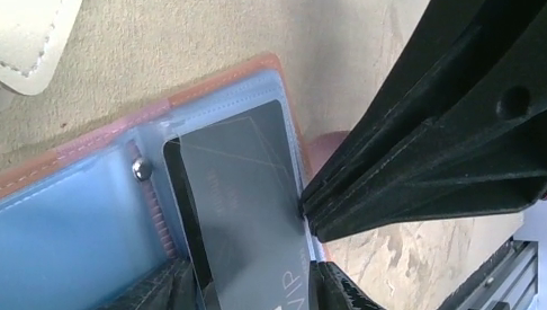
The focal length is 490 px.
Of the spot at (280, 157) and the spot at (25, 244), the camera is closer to the spot at (25, 244).
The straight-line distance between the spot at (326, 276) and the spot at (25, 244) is 7.2 cm.
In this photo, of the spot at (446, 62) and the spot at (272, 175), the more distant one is the spot at (272, 175).
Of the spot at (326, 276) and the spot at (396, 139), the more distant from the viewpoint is the spot at (396, 139).
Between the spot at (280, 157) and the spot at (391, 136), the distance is 3.8 cm.
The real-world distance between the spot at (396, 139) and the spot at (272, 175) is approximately 4.3 cm.
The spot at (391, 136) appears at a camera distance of 16.3 cm.
